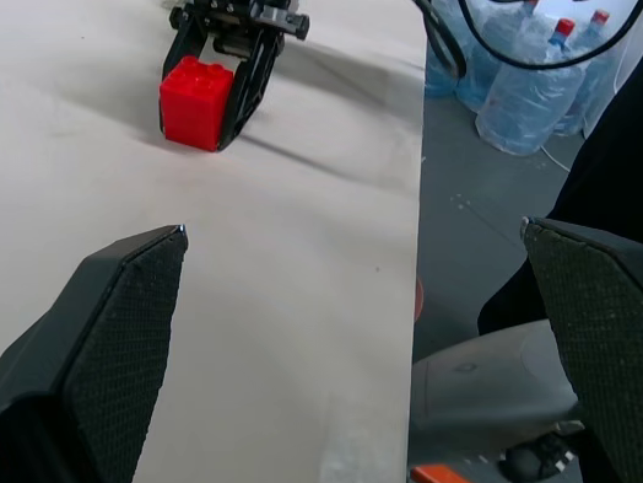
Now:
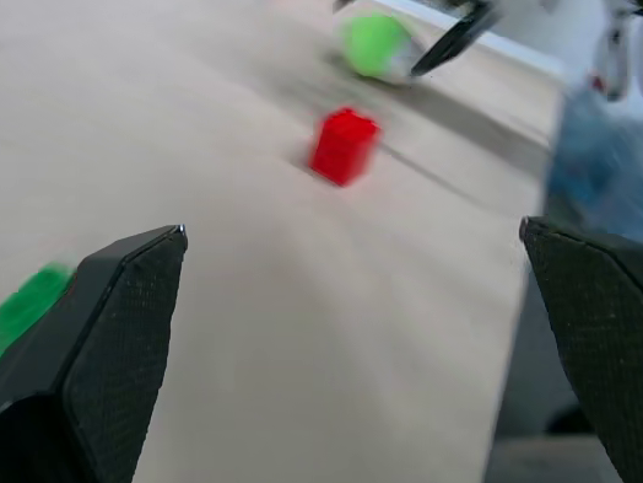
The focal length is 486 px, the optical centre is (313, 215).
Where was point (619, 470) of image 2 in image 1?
on the gripper
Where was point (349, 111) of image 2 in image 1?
[193, 63]
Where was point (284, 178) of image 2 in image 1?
[136, 157]
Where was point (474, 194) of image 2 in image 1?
[353, 126]
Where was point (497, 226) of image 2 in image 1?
[382, 155]
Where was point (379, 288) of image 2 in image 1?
[264, 256]
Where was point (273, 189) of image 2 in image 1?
[125, 173]
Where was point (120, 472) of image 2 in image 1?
on the gripper
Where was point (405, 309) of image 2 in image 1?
[296, 272]
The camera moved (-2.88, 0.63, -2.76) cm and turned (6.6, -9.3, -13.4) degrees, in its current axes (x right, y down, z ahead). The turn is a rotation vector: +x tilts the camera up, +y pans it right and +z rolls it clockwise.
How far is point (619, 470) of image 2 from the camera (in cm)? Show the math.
In image 1: it moves with the camera, so can't triangulate
Estimated depth ≈ 7.1 cm
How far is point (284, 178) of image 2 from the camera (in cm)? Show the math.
In image 1: (136, 157)
Lens distortion: small
Without the rotation = (136, 157) rotated by (-6.6, 9.3, 13.4) degrees = (233, 186)
Disparity in x = 233 - 284 = -51 px
Pixels from centre = 233 - 313 = -80 px
Depth = (focal length · move right - pixels from centre · move ahead) / disparity = (486 · (-2.88) - (-80) · (-2.76)) / (-51) = (-1399.68 - 220.8) / (-51) = -1620.48 / (-51) = 31.8 cm
